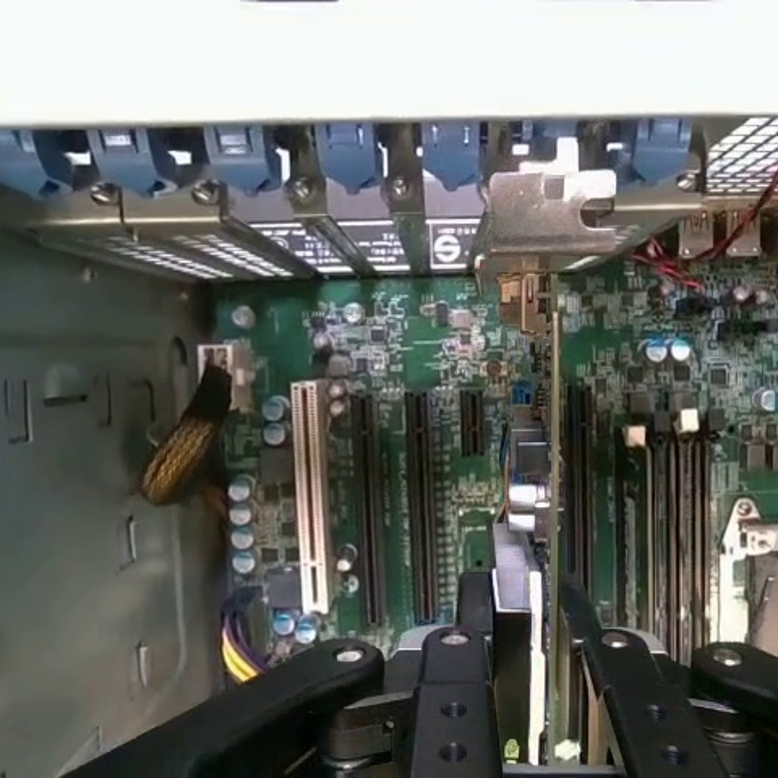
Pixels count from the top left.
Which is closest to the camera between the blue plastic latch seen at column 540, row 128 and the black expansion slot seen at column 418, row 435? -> blue plastic latch
